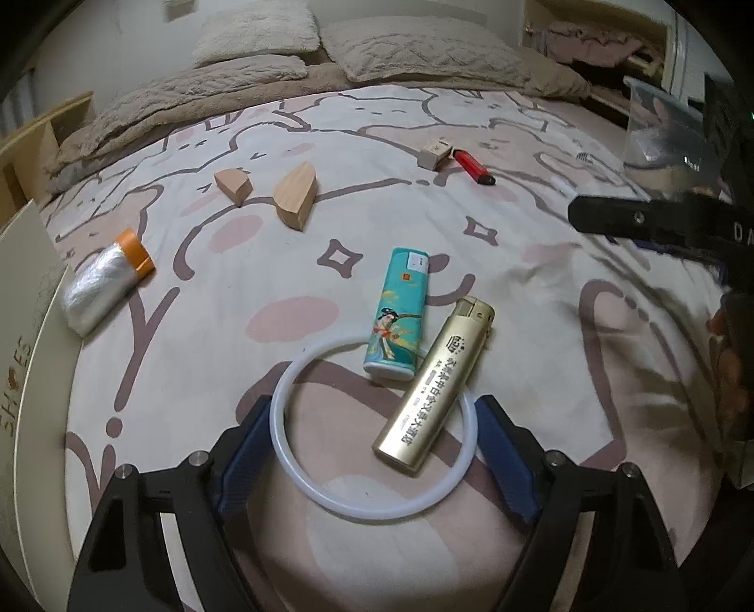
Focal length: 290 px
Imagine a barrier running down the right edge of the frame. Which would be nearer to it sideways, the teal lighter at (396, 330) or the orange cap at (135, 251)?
the teal lighter
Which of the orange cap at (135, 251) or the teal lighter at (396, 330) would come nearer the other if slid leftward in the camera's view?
the teal lighter
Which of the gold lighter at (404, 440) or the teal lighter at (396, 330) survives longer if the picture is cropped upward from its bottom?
the teal lighter
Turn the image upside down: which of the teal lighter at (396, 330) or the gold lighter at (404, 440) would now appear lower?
the teal lighter
